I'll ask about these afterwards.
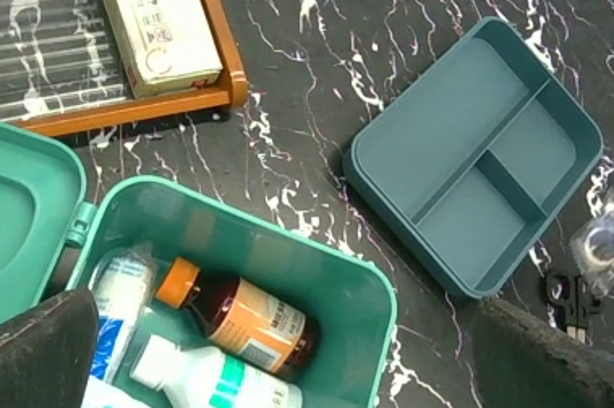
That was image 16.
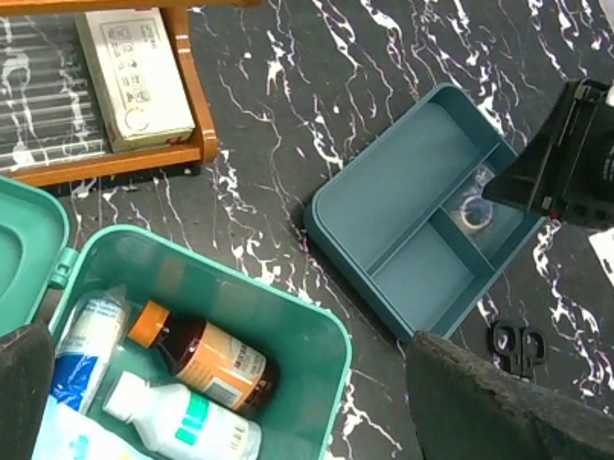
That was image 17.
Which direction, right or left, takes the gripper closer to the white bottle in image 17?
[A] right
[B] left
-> B
